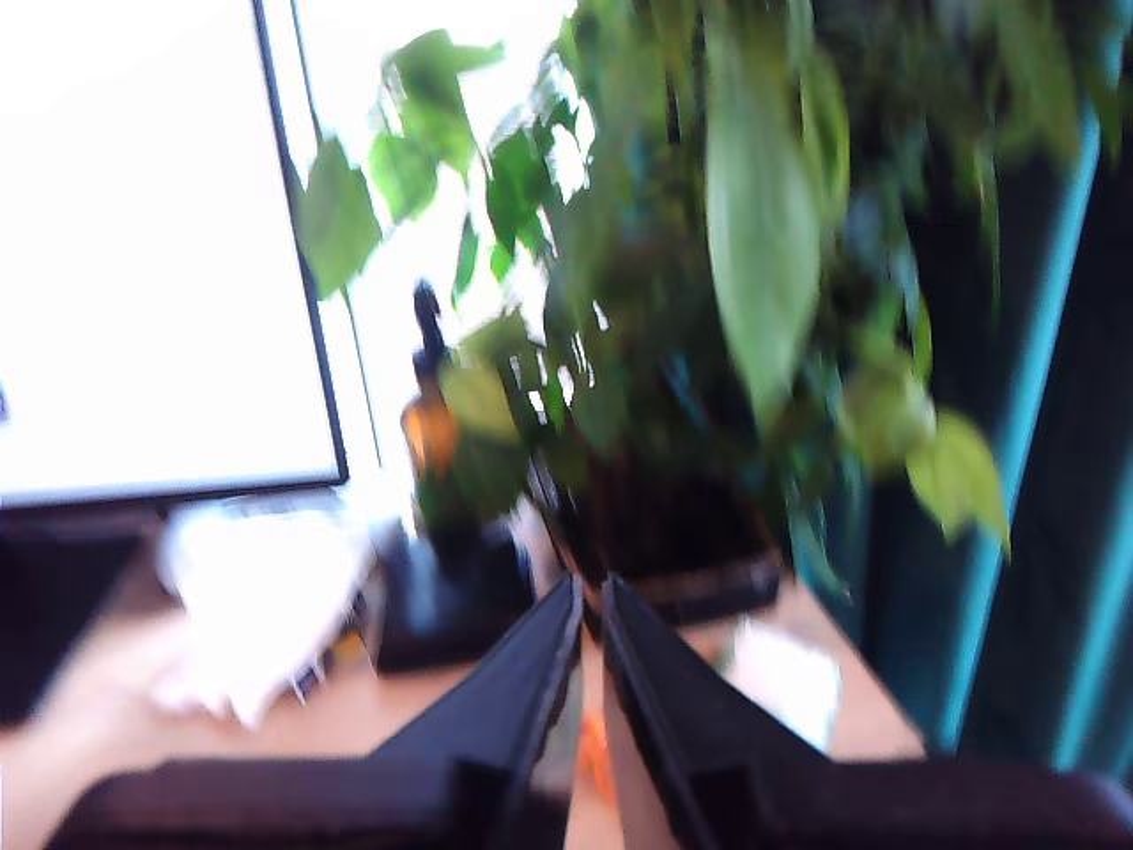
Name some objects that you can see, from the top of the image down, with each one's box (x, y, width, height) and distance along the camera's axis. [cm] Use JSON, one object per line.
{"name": "computer monitor", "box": [0, 0, 347, 512], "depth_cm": 38.8}
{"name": "orange object", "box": [402, 382, 57, 94], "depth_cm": 51.3}
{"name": "black plant pot", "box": [540, 459, 242, 166], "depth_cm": 50.3}
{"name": "white paper piece", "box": [154, 503, 220, 225], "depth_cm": 47.0}
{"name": "white paper piece", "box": [724, 618, 117, 135], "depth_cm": 42.1}

